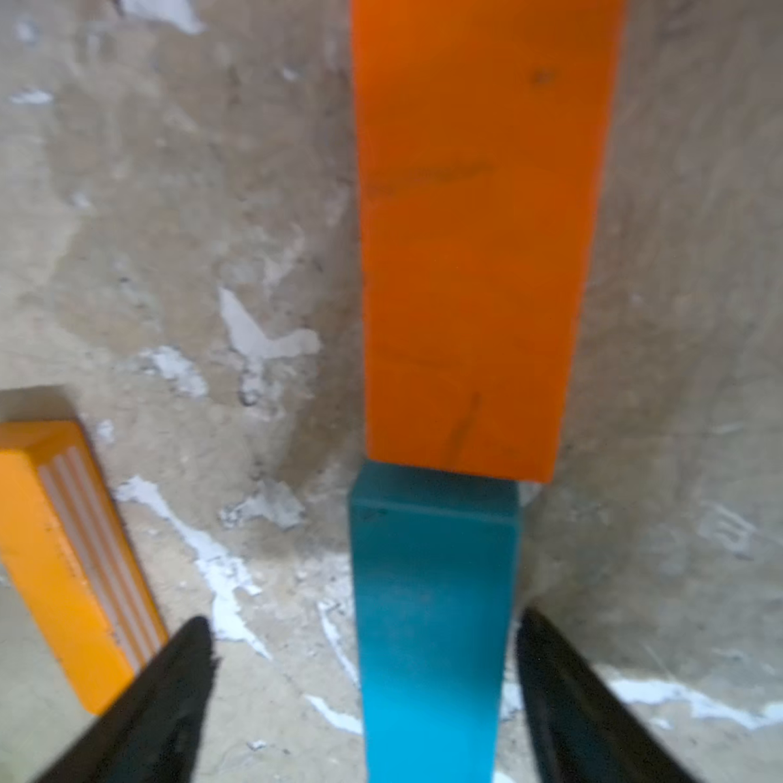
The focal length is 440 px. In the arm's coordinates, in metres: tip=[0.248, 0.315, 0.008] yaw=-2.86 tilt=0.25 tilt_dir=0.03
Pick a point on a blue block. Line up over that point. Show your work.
Blue block: pixel (434, 526)
Going straight down, the gripper lands at: (366, 640)
Gap right in the image: about 0.012 m
Gap up in the image: about 0.036 m
Image right, in the arm's axes = (cos(yaw), sin(yaw)) = (cos(-2.86), sin(-2.86)) = (-0.961, -0.278)
Image up, in the arm's axes = (-sin(yaw), cos(yaw)) = (0.278, -0.961)
Move = gap right * image right + gap up * image up = 0.012 * (-0.961, -0.278) + 0.036 * (0.278, -0.961) = (-0.002, -0.038) m
New position = tip + move = (0.248, 0.315) + (-0.002, -0.038) = (0.246, 0.277) m
Distance to move = sqrt((-0.002)^2 + (-0.038)^2) = 0.038 m
Lined up already (within 0.02 m)? 0.038 >= 0.02, so no
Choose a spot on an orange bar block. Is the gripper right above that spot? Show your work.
Orange bar block: pixel (482, 79)
Going straight down, the gripper lands at: (366, 640)
Gap right in the image: about 0.014 m
Gap up in the image: about 0.095 m
Image right, in the arm's axes = (cos(yaw), sin(yaw)) = (cos(-2.86), sin(-2.86)) = (-0.961, -0.278)
Image up, in the arm's axes = (-sin(yaw), cos(yaw)) = (0.278, -0.961)
Move = gap right * image right + gap up * image up = 0.014 * (-0.961, -0.278) + 0.095 * (0.278, -0.961) = (0.013, -0.095) m
New position = tip + move = (0.248, 0.315) + (0.013, -0.095) = (0.261, 0.220) m
Distance to move = sqrt(0.013^2 + (-0.095)^2) = 0.096 m
Lined up (within 0.02 m)? 0.096 >= 0.02, so no
